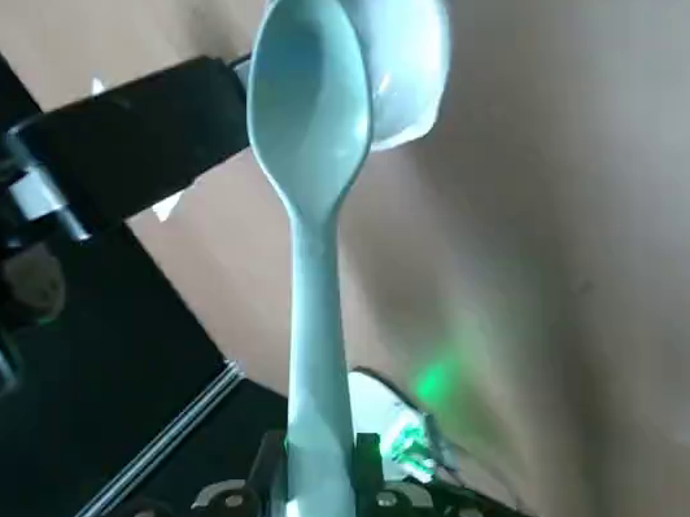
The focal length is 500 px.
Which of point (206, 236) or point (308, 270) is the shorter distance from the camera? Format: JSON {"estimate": "point (308, 270)"}
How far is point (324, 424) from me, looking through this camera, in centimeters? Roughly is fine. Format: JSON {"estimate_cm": 14}
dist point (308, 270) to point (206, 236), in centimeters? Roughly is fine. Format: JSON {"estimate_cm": 79}
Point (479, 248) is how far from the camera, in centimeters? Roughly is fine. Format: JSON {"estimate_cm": 47}
